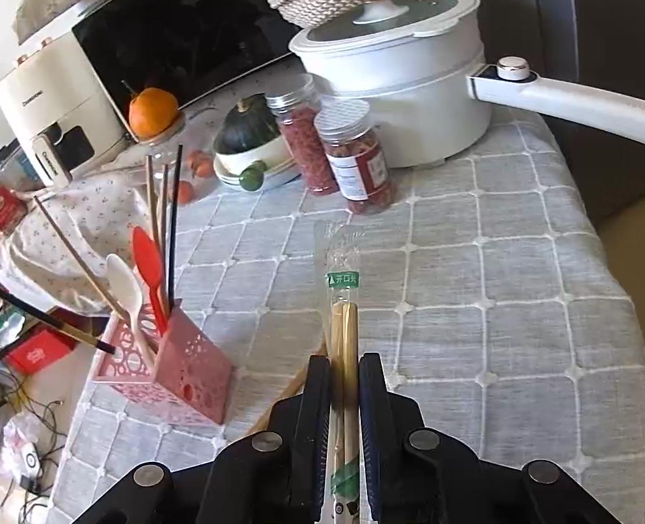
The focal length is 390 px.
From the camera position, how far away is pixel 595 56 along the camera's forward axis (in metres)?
0.37

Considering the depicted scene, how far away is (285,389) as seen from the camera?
314mm

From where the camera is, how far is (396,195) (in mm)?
433

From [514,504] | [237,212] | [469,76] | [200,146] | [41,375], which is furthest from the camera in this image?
[41,375]

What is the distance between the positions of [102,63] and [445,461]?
0.69 metres

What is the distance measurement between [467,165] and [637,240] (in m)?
0.48

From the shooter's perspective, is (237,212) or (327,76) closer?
(327,76)

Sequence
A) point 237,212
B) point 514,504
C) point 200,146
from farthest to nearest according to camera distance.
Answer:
point 200,146 → point 237,212 → point 514,504

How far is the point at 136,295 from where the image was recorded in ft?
0.98

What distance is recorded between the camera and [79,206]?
64.8 centimetres

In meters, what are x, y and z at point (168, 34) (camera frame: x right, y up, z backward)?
(-0.253, 0.366, -0.510)

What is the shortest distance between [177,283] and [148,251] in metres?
0.23

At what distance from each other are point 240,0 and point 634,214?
85.6 cm

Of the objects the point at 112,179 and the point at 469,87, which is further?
the point at 112,179

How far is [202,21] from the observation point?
514mm

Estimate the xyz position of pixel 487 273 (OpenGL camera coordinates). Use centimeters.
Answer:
(14.7, -1.0, -32.3)

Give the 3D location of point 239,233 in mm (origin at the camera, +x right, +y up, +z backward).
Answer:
(-108, 37, -492)

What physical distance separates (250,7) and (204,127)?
21.6 centimetres

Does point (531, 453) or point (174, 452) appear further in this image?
point (174, 452)

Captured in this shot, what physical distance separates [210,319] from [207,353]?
0.09 m

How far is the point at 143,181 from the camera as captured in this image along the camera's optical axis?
658 millimetres

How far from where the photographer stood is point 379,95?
37.4 centimetres

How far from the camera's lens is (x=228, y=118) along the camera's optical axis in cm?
51.9
